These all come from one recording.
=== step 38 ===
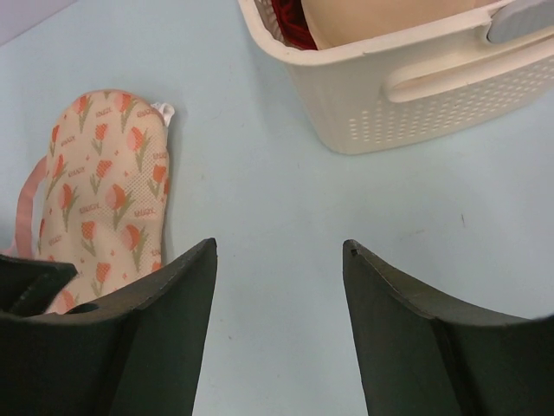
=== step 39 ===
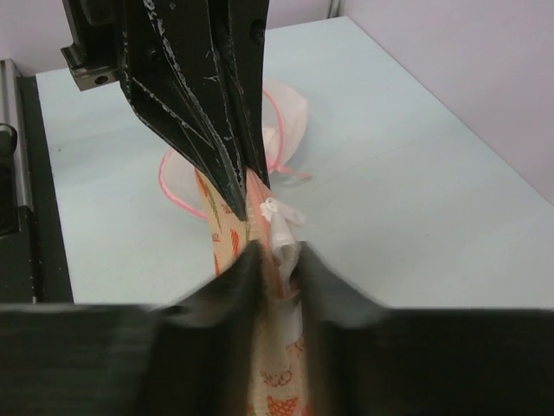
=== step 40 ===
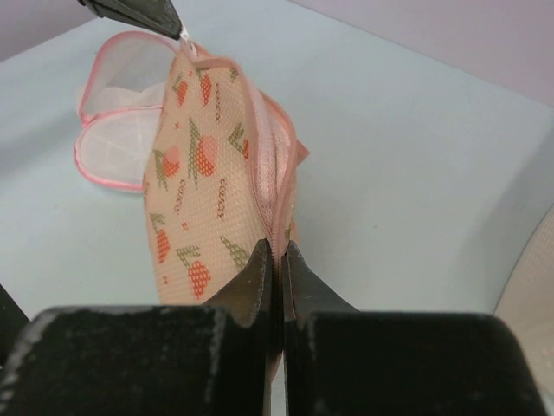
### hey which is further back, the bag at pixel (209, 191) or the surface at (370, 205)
The surface at (370, 205)

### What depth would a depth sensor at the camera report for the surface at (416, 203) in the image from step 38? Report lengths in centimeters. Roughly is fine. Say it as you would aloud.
Thirty-four centimetres

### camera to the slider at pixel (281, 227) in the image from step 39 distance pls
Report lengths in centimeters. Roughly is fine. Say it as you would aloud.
Thirteen centimetres

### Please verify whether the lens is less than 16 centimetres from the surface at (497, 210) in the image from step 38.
No

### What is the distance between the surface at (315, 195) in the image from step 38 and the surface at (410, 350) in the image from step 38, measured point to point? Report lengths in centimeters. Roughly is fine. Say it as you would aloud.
Thirty centimetres

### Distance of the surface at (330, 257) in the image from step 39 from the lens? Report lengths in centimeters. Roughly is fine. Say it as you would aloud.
Forty-six centimetres

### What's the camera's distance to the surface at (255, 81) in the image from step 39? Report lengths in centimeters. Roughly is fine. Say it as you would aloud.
Fourteen centimetres

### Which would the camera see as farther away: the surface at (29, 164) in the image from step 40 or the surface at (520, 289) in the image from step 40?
The surface at (29, 164) in the image from step 40

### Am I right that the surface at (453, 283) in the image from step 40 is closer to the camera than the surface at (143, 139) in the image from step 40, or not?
Yes

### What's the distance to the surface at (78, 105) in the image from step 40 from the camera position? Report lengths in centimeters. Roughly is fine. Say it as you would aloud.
Forty-five centimetres

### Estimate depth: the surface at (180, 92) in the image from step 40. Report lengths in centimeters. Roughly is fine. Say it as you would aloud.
Twenty-three centimetres

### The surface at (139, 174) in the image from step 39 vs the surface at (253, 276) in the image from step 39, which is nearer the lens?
The surface at (253, 276) in the image from step 39

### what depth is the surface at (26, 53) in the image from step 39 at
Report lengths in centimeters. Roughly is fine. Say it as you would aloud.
Sixty-five centimetres

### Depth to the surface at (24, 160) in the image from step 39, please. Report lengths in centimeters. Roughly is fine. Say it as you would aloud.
Fifty-one centimetres

